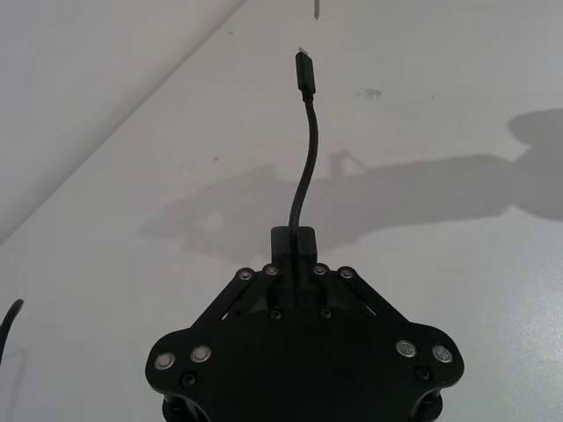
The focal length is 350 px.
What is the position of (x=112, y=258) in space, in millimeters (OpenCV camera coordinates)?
(-170, 47, 347)

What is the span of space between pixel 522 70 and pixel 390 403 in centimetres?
41.6

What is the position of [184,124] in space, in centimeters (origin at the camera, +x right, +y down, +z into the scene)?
(-12.9, -11.8, 46.1)

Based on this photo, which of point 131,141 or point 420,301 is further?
point 131,141

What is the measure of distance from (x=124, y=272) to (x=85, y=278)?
45 millimetres

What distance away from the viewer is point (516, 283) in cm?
23.2

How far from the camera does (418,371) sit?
98 millimetres

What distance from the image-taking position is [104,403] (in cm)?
25.4

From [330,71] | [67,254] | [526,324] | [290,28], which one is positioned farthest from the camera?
[290,28]

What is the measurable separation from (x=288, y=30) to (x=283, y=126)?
0.273 m

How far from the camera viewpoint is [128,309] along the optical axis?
11.96 inches

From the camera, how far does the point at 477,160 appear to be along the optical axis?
0.302 meters

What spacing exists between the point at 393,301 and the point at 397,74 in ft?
0.957

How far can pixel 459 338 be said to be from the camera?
0.722ft

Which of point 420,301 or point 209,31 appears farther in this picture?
point 209,31

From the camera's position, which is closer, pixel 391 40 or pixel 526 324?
pixel 526 324

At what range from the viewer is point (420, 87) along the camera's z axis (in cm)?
38.8

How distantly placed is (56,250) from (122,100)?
23.9cm

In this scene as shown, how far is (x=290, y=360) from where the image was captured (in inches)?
3.97

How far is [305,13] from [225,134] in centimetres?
33.2

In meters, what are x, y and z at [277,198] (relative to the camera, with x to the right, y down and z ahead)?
(-0.003, -0.014, 0.335)

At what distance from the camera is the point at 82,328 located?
0.304 m

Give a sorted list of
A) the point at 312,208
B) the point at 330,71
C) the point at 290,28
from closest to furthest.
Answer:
the point at 312,208
the point at 330,71
the point at 290,28
